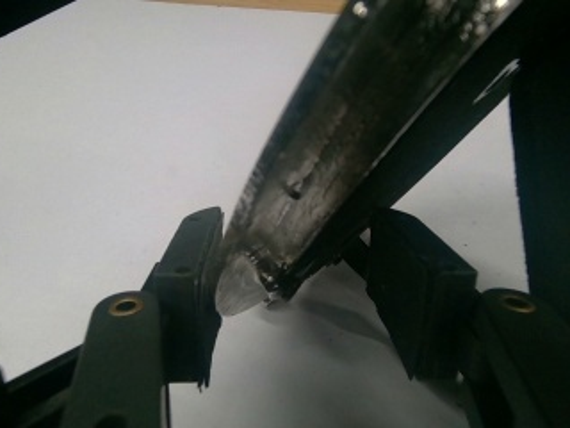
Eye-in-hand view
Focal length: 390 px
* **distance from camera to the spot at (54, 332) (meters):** 0.16
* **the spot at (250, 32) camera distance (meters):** 0.36
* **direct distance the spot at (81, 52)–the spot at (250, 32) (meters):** 0.16
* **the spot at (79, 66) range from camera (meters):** 0.33
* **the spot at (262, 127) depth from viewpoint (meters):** 0.25
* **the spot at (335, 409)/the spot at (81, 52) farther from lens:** spot at (81, 52)
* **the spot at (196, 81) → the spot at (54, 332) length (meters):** 0.21
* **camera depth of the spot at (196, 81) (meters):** 0.30
